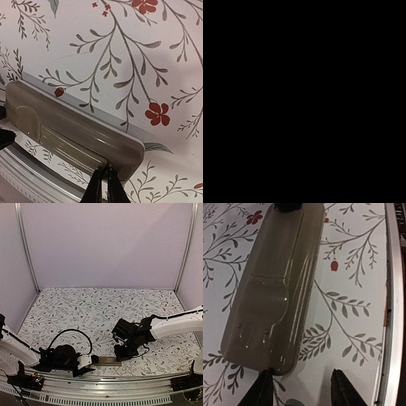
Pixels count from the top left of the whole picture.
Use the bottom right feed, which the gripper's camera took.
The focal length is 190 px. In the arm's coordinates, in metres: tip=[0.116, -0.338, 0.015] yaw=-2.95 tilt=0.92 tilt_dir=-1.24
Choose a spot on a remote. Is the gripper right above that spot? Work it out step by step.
Remote: pixel (273, 290)
Going straight down, the gripper lands at: (306, 376)
Offset right in the image ≈ -0.015 m
Offset up in the image ≈ 0.049 m
Image right, in the arm's axes = (cos(yaw), sin(yaw)) = (cos(-2.95), sin(-2.95)) = (-0.982, -0.190)
Image up, in the arm's axes = (-sin(yaw), cos(yaw)) = (0.190, -0.982)
Move = offset right * image right + offset up * image up = -0.015 * (-0.982, -0.190) + 0.049 * (0.190, -0.982) = (0.024, -0.045) m
New position = tip + move = (0.116, -0.338) + (0.024, -0.045) = (0.140, -0.383) m
Length of the move = sqrt(0.024^2 + (-0.045)^2) = 0.051 m
Lined up (within 0.02 m)? 0.051 >= 0.02, so no
